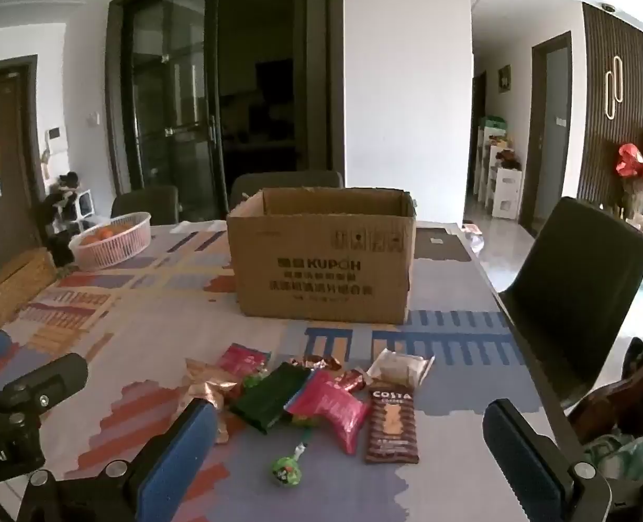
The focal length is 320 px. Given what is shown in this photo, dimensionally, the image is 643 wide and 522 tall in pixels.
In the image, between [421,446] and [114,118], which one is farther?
[114,118]

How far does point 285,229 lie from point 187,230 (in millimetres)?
619

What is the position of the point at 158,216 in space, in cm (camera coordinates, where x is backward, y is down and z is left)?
(-102.4, -16.8, 57.0)

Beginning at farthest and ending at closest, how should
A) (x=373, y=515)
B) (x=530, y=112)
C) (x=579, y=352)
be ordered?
(x=530, y=112) → (x=579, y=352) → (x=373, y=515)

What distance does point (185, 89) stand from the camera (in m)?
1.65

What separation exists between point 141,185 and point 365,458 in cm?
226.7

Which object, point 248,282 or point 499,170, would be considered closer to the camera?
point 248,282

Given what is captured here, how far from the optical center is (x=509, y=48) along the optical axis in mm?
2964

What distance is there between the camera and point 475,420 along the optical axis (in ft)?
0.86

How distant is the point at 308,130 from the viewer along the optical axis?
171.3 cm

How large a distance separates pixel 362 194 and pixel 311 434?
0.36 m

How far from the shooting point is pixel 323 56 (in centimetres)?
145.6

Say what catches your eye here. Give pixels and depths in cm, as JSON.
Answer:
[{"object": "patterned tablecloth", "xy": [346, 520], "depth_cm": 18.8}]

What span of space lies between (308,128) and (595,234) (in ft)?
4.92

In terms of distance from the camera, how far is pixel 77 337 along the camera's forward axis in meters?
0.43

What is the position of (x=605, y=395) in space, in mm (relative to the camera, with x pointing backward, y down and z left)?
(-286, 172, -389)

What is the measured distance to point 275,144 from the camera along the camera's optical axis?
1.81 meters

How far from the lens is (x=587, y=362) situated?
0.51 meters
